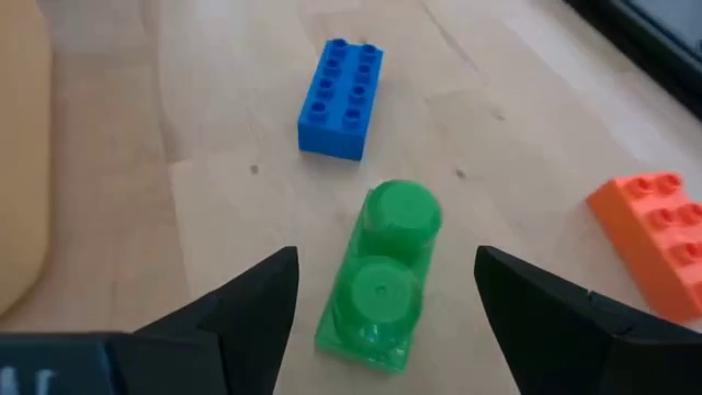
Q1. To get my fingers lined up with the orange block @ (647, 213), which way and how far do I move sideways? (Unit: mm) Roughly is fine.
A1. 115 to the right

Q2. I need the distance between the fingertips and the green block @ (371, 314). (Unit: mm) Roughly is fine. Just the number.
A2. 20

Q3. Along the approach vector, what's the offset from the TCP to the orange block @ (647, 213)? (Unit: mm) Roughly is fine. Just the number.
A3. 43

